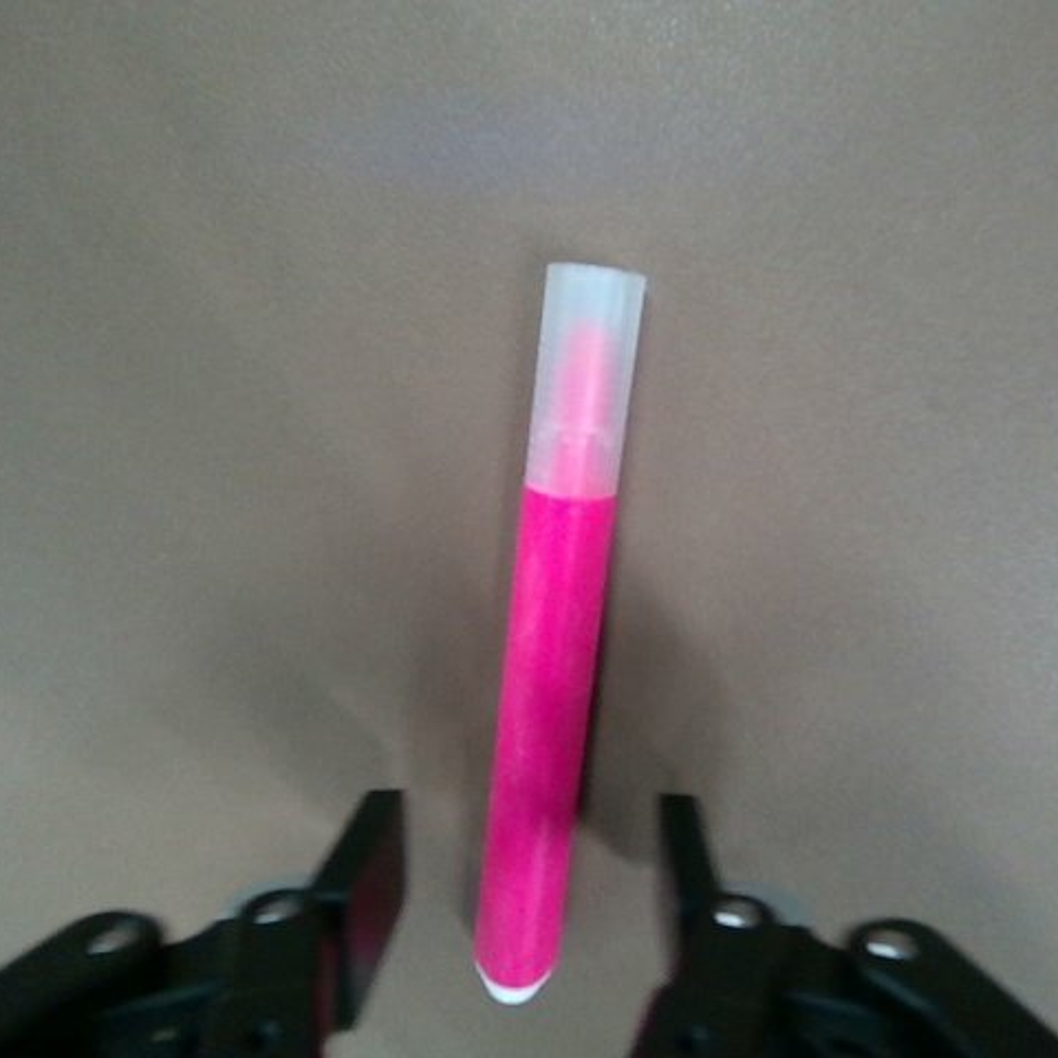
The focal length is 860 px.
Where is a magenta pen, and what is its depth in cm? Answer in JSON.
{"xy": [594, 303], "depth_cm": 13.4}
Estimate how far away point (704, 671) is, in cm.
15.1
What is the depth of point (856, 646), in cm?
14.8
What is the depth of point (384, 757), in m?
0.161
